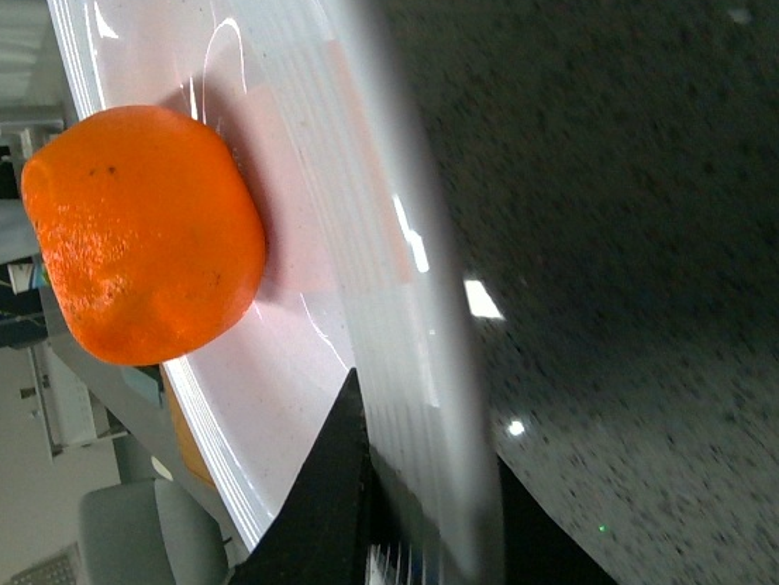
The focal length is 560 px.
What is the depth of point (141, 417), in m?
0.759
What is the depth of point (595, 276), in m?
0.167
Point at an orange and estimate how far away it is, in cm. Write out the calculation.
Position in the image: (138, 203)
Edges: (100, 113), (194, 349)
Size in the image = √((194 − 100)² + (349 − 113)²) = 254 px
Actual size ≈ 6.8 cm
Distance = focal length × actual size ÷ size in the image = 560 × 6.8 ÷ 254 = 15.0 cm
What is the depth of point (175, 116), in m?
0.155
